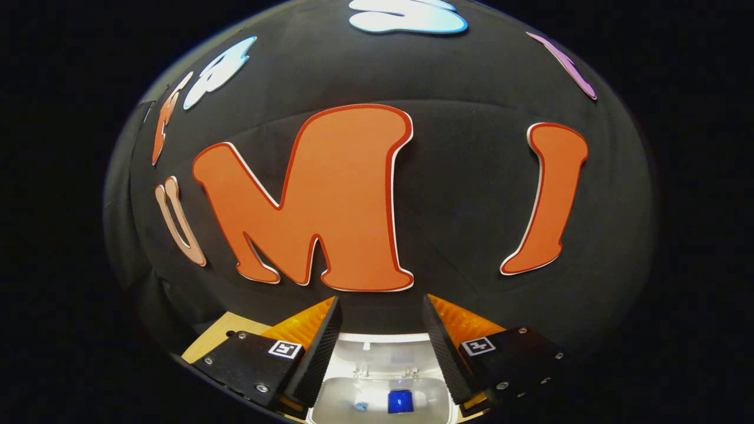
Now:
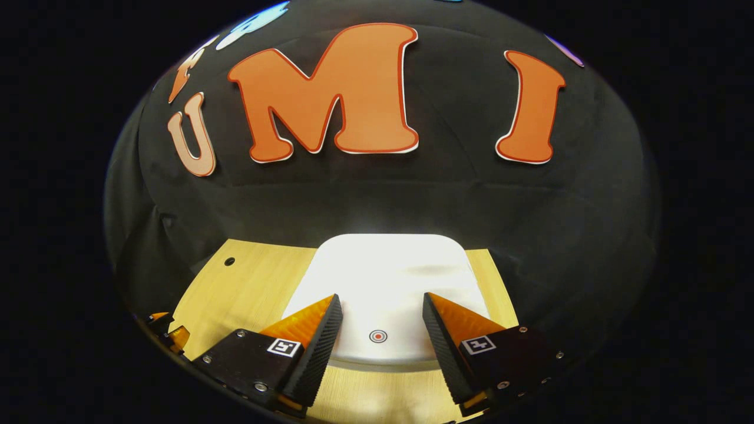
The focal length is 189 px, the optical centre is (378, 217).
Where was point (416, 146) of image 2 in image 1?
[411, 285]
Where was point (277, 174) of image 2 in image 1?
[268, 289]
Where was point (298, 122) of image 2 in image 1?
[279, 256]
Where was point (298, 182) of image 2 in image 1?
[291, 299]
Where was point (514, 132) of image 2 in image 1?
[523, 248]
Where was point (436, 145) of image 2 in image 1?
[434, 278]
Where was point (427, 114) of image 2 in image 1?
[424, 255]
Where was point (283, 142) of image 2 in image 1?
[267, 270]
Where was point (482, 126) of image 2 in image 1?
[488, 252]
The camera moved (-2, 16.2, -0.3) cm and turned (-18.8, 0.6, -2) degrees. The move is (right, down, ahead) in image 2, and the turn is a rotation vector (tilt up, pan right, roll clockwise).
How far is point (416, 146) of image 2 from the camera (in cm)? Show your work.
Match in image 1: (411, 285)
Lens distortion: too large to triangulate
Depth by eye ≈ 29.5 cm
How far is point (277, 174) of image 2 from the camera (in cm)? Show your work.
Match in image 1: (268, 289)
Lens distortion: too large to triangulate
Depth by eye ≈ 36.7 cm
